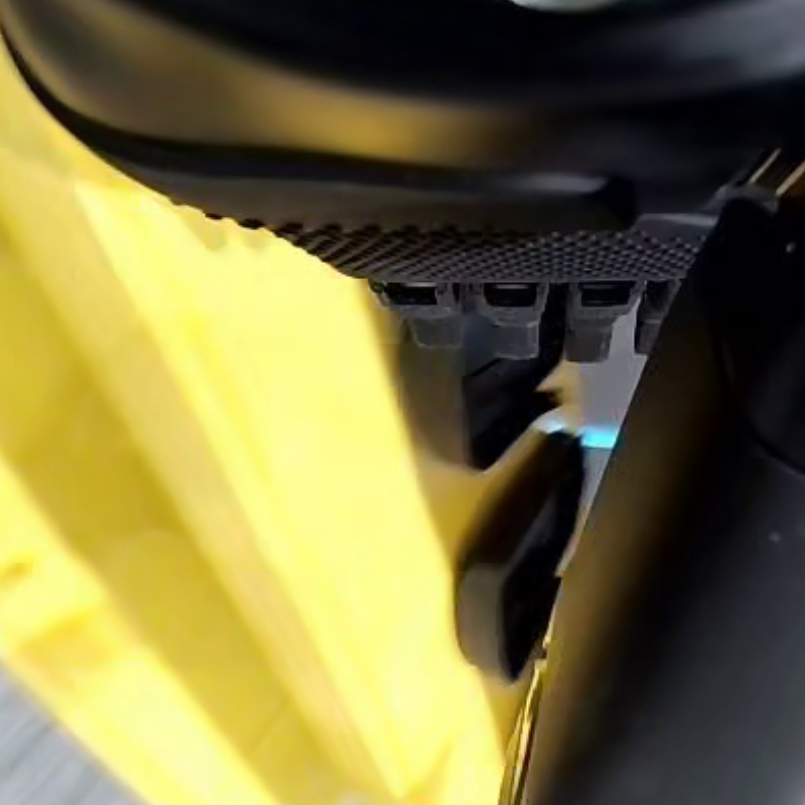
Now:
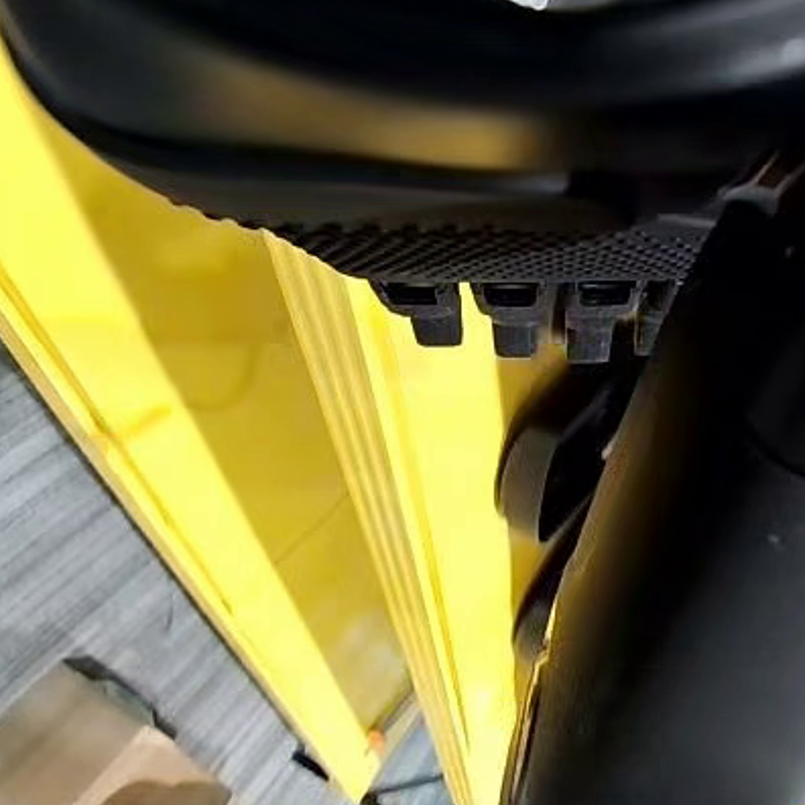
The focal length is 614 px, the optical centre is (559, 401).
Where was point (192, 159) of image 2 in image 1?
on the gripper
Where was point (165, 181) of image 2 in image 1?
on the gripper
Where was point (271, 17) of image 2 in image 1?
on the gripper
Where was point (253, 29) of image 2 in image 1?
on the gripper
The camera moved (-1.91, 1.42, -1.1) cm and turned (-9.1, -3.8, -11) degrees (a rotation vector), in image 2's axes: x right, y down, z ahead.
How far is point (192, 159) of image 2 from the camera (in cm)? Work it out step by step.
Match in image 1: it moves with the camera, so can't triangulate
Depth by eye ~ 6.1 cm
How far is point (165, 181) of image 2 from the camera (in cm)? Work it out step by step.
Match in image 1: it moves with the camera, so can't triangulate
Depth by eye ~ 6.8 cm
